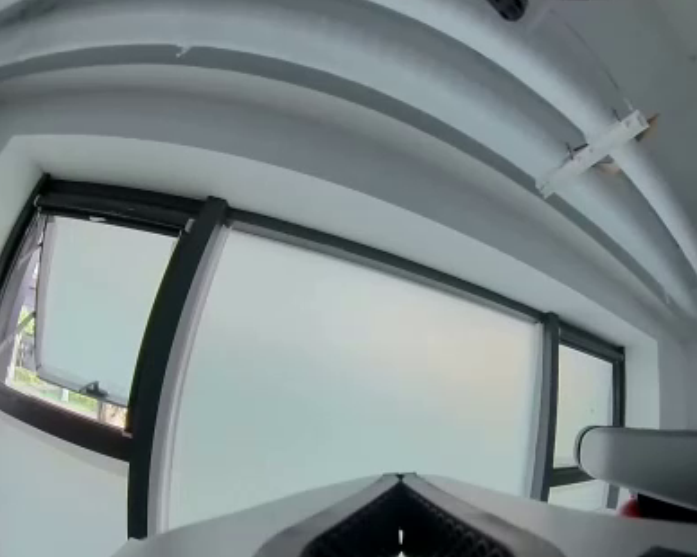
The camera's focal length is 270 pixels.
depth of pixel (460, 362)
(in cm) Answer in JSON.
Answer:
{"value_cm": 105.7}
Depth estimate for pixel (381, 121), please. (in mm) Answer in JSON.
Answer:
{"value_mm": 860}
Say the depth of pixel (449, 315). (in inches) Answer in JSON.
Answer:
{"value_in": 44.4}
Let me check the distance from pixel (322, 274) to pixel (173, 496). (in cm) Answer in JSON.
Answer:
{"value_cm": 96.8}
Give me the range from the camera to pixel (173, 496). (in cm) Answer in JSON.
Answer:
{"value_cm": 67.4}
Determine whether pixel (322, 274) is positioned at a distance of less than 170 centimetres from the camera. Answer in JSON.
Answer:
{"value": true}
